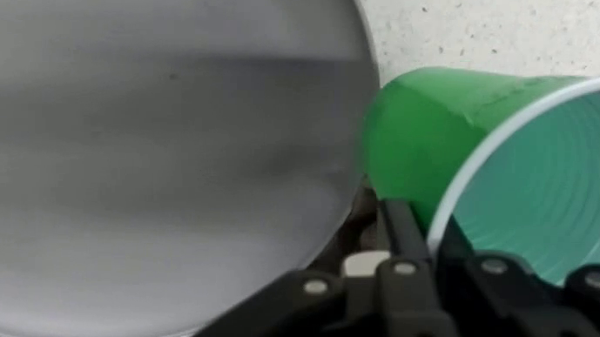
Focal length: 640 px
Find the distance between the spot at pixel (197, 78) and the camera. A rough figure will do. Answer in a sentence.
The estimated depth of the spot at pixel (197, 78) from the camera is 29 cm.
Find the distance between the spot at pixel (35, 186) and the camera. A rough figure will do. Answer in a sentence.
The estimated depth of the spot at pixel (35, 186) from the camera is 31 cm.
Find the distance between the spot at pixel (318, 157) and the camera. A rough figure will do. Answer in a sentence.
The estimated depth of the spot at pixel (318, 157) from the camera is 32 cm.
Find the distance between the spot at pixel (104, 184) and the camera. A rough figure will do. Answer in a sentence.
The estimated depth of the spot at pixel (104, 184) from the camera is 31 cm.
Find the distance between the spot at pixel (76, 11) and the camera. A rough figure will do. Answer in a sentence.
The estimated depth of the spot at pixel (76, 11) from the camera is 27 cm.
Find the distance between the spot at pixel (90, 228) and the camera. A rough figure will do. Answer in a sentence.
The estimated depth of the spot at pixel (90, 228) from the camera is 32 cm.
